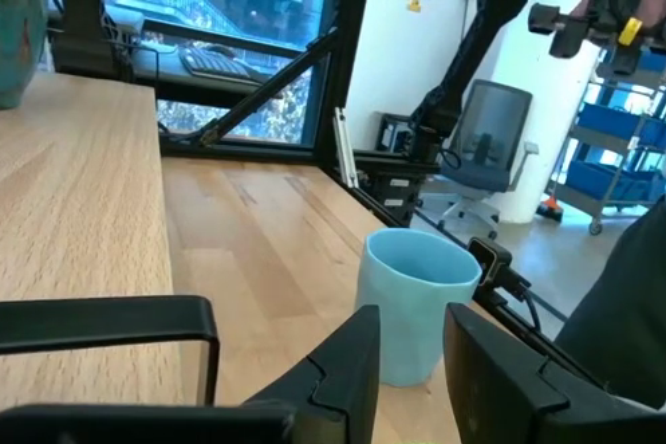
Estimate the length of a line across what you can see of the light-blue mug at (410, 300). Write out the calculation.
Physical size ≈ 12.3 cm
Edges: (385, 383), (430, 234)
Apparent size = sqrt((430 - 385)^2 + (383 - 234)^2) = 156 px
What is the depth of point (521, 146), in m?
3.01
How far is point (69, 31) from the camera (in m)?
0.53
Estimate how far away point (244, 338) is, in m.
0.34
